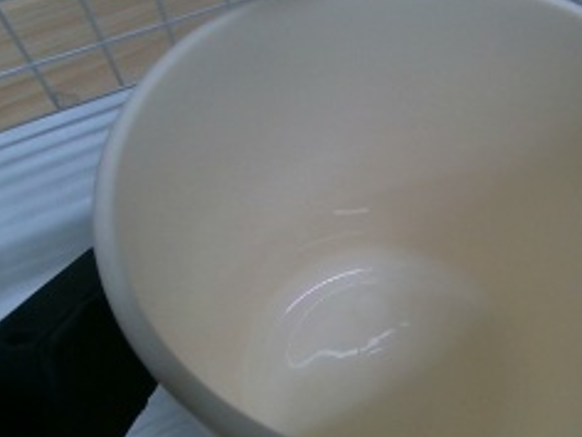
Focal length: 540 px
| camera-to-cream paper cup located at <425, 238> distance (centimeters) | 13.6 |
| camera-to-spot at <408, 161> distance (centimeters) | 12.0 |
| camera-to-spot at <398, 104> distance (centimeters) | 10.8 |
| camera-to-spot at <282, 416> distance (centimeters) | 12.1 |
